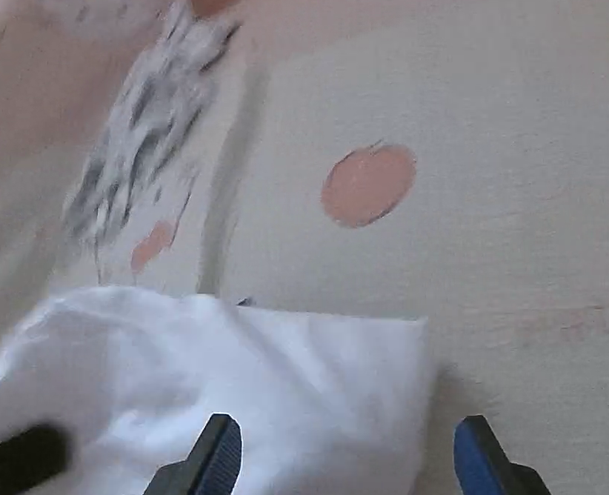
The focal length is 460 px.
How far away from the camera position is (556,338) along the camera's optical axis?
0.180m

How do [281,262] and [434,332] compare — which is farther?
[281,262]

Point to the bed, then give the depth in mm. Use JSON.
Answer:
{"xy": [605, 240], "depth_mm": 187}

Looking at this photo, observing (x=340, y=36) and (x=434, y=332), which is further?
(x=340, y=36)

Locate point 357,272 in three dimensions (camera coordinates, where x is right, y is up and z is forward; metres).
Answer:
(0.030, -0.014, 0.258)

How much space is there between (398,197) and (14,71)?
0.545 m

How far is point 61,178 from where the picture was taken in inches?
20.32

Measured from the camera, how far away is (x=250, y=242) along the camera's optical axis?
1.050 feet

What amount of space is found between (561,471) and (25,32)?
72.9cm

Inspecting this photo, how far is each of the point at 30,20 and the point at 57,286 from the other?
0.389 meters

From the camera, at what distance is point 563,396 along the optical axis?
6.52 inches

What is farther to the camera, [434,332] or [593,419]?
[434,332]

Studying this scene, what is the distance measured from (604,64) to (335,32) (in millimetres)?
245

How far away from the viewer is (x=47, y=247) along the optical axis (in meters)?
0.477

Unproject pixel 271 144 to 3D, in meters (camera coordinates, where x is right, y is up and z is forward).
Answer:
(-0.027, 0.084, 0.362)

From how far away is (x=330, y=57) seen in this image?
0.382 metres

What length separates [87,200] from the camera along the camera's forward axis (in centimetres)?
46.9

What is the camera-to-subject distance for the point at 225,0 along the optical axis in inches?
21.58
